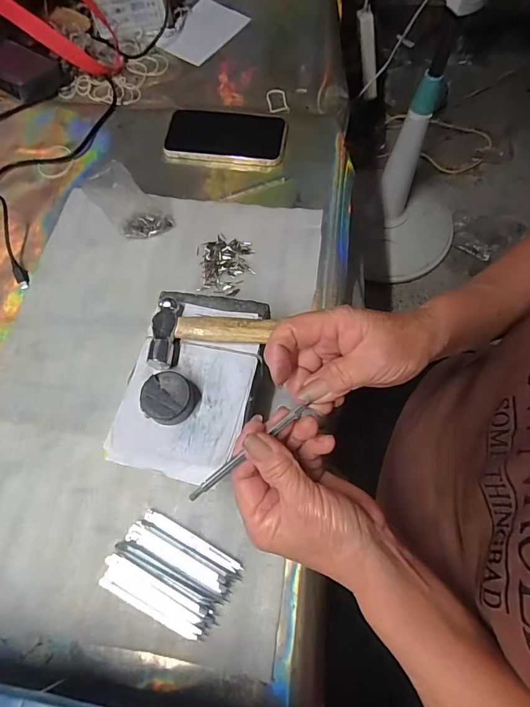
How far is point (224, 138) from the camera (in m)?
0.511
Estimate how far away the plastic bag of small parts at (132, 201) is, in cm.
44.1
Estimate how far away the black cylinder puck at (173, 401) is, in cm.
32.2
